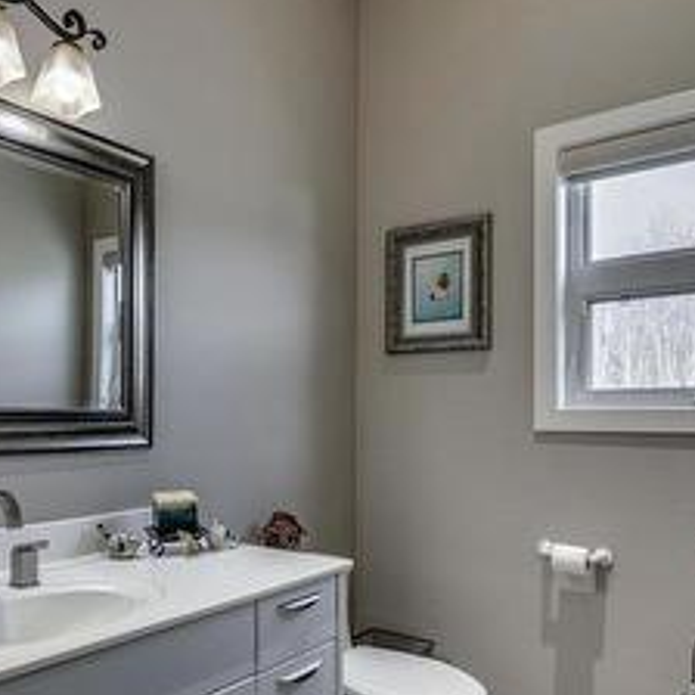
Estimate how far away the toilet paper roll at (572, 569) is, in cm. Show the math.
Edge pixels: (540, 554), (593, 554)
Real span ≈ 16.3 cm
Span in pixels = 593 - 540 = 53 px
Focal length ≈ 690 px
Depth = focal length * real span / span in pixels = 690 * 16.3 / 53 = 212.2 cm
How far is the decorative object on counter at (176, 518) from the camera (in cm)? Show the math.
Edge pixels: (174, 489), (174, 539)
Real span ≈ 13.4 cm
Span in pixels = 539 - 489 = 50 px
Depth = focal length * real span / span in pixels = 690 * 13.4 / 50 = 184.9 cm
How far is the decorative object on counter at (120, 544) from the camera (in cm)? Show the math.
Edge pixels: (101, 541), (148, 547)
Real span ≈ 11.9 cm
Span in pixels = sqrt((148 - 101)^2 + (547 - 541)^2) = 47 px
Depth = focal length * real span / span in pixels = 690 * 11.9 / 47 = 174.7 cm
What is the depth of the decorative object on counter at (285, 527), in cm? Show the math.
Edge pixels: (258, 532), (306, 532)
Real span ≈ 14.8 cm
Span in pixels = 306 - 258 = 48 px
Depth = focal length * real span / span in pixels = 690 * 14.8 / 48 = 212.8 cm
